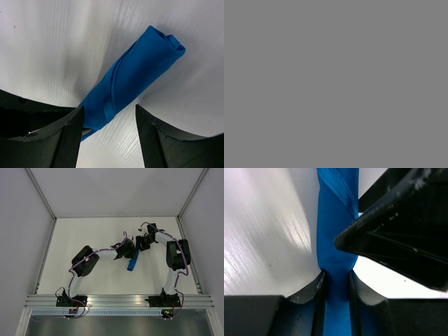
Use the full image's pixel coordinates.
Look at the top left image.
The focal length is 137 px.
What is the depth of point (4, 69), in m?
0.25
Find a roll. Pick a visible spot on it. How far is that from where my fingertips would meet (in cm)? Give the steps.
Where the fingertips would meet: pixel (109, 103), depth ≈ 14.9 cm
Roll: pixel (133, 78), depth ≈ 12.2 cm
Ahead = object depth − fingertip depth = 12.2 − 14.9 = -2.7 cm
Right of the fingertips ≈ 2.1 cm
Down from the fingertips ≈ -2.6 cm
Distance = √(ahead² + right² + down²) = √((-2.7)² + 2.1² + (-2.6)²) = 4.3 cm
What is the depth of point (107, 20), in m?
0.13
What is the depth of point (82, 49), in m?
0.16
